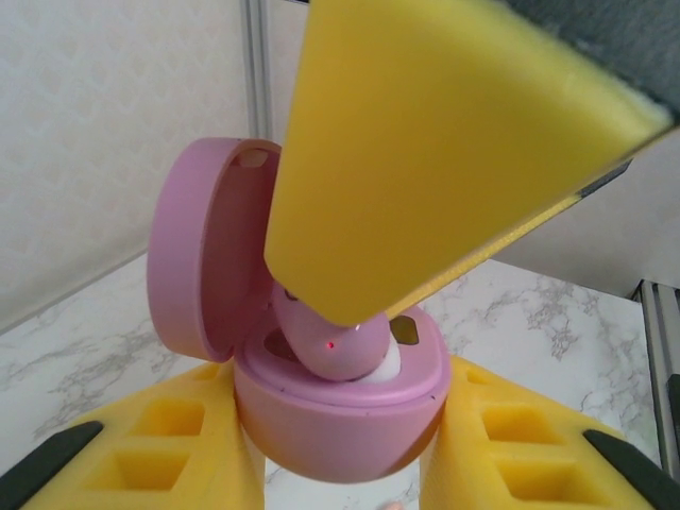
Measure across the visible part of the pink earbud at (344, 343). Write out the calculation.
Real size ~ 1.6 cm
Edges: (279, 325), (383, 355)
Apparent size = sqrt((383 - 279)**2 + (355 - 325)**2) = 108 px
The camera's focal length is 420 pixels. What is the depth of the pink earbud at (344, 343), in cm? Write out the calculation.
Distance from the camera = focal length * real size / apparent size = 420 * 1.6 / 108 = 6.2 cm
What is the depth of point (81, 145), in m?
0.545
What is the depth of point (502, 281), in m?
0.633
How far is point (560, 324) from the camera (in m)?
0.553
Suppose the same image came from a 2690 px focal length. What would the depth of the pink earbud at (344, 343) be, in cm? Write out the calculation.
Distance from the camera = focal length * real size / apparent size = 2690 * 1.6 / 108 = 39.9 cm
